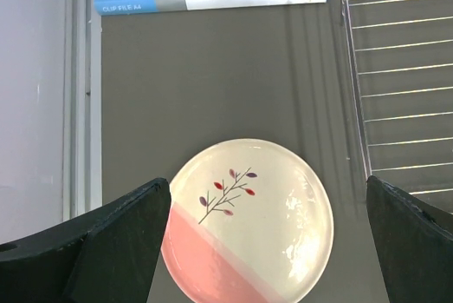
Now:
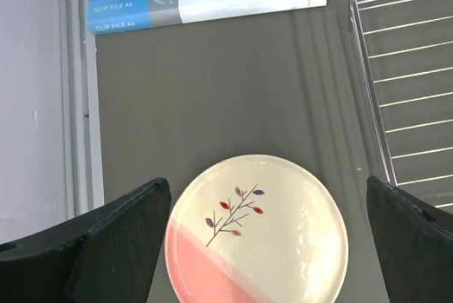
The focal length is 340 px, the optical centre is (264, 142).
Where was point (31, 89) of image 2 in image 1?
[35, 64]
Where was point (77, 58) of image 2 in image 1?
[82, 37]
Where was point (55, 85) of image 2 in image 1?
[58, 62]
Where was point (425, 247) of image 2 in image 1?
on the gripper
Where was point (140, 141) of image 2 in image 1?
[140, 121]
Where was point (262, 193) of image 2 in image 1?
[255, 175]
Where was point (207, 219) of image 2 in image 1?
[201, 198]
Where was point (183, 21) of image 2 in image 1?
[188, 8]
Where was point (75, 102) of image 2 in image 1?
[77, 79]
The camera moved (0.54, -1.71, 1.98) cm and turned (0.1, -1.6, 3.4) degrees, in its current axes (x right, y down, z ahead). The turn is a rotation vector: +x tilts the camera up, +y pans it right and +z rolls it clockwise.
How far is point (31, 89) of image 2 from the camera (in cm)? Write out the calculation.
Same point in image 1: (35, 64)
Lens distortion: small
With the camera's turn undone = (35, 64) rotated by (-0.1, 1.6, -3.4) degrees = (45, 79)
Shift in x = 45 - 31 = 14 px
Pixels from centre = 45 - 264 = -219 px
Depth = (focal length * move right - pixels from centre * move ahead) / shift = (340 * 0.54 - (-219) * 1.98) / 14 = (183.6 - (-433.62)) / 14 = 617.22 / 14 = 44.1 cm
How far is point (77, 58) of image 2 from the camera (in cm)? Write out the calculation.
Same point in image 1: (82, 37)
Lens distortion: small
With the camera's turn undone = (82, 37) rotated by (-0.1, 1.6, -3.4) degrees = (88, 50)
Shift in x = 88 - 77 = 11 px
Pixels from centre = 88 - 264 = -176 px
Depth = (focal length * move right - pixels from centre * move ahead) / shift = (340 * 0.54 - (-176) * 1.98) / 11 = (183.6 - (-348.48)) / 11 = 532.08 / 11 = 48.4 cm
